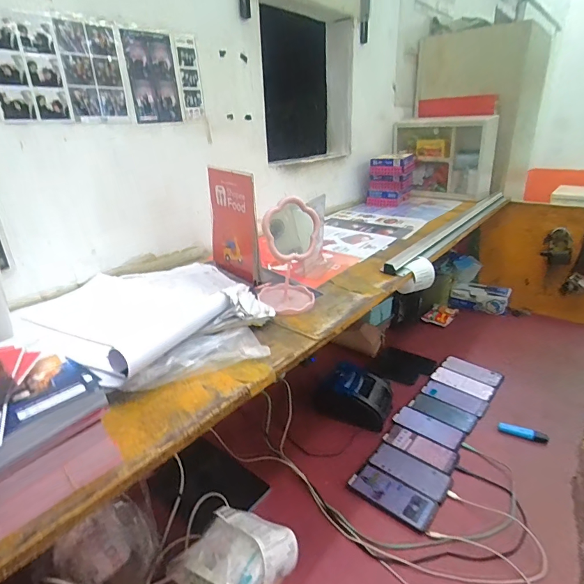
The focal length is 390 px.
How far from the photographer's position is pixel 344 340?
4.260 feet

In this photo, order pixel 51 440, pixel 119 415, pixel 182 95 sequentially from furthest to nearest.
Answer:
pixel 182 95, pixel 119 415, pixel 51 440

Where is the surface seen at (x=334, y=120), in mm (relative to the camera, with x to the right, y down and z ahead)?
(147, -598, 1354)

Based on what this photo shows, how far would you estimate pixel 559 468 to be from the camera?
0.88m

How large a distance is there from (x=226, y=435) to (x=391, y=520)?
0.39m

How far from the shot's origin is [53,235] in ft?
2.21

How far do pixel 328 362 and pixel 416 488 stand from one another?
41.1cm

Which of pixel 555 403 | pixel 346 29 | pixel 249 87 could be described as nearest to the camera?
pixel 249 87

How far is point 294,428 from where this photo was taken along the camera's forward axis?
3.126 ft

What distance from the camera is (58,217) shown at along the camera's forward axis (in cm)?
67.4

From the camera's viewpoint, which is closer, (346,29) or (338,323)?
(338,323)

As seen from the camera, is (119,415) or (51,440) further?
(119,415)

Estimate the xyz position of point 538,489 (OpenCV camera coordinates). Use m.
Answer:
(0.522, 0.419, 0.824)

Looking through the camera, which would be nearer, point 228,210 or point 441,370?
point 228,210

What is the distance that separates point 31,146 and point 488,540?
104.3 cm

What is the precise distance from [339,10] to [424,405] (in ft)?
3.89

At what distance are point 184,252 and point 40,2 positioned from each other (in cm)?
47.9

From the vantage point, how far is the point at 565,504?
803 millimetres

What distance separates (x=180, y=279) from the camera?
766 millimetres

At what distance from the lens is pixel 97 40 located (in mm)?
661

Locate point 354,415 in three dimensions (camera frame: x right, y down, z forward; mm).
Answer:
(164, 326, 1025)

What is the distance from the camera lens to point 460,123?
133.6cm

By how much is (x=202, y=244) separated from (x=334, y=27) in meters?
0.84
